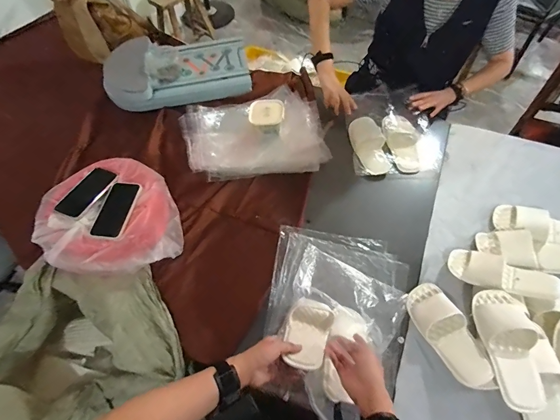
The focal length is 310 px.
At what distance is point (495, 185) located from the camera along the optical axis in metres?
0.884

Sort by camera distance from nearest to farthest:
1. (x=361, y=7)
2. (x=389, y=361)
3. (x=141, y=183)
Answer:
(x=389, y=361) < (x=141, y=183) < (x=361, y=7)

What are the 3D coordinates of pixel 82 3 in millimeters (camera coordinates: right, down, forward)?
(-653, -682, 1037)

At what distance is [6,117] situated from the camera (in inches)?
49.39

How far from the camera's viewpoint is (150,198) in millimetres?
791

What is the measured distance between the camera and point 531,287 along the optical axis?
694 mm

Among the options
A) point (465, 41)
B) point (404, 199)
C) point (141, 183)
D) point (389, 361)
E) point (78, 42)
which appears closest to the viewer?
point (389, 361)

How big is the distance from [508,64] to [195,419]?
127.2cm

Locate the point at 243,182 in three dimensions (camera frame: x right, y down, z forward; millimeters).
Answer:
(-111, -82, 941)

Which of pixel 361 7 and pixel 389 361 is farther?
pixel 361 7

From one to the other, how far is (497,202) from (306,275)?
564mm

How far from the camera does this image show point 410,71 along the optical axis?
109.5cm

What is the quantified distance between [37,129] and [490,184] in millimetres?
1656

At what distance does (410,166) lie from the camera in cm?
95.2

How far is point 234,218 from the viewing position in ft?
2.898

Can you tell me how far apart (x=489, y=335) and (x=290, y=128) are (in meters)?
0.742

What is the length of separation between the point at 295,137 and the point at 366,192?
0.277 m

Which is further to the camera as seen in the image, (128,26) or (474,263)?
(128,26)

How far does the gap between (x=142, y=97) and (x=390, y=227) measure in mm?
892

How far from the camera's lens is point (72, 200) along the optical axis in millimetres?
774

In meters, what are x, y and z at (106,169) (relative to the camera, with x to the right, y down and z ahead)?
(-0.458, -0.107, 0.826)

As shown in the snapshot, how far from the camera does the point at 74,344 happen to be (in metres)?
0.873

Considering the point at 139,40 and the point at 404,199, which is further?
the point at 139,40
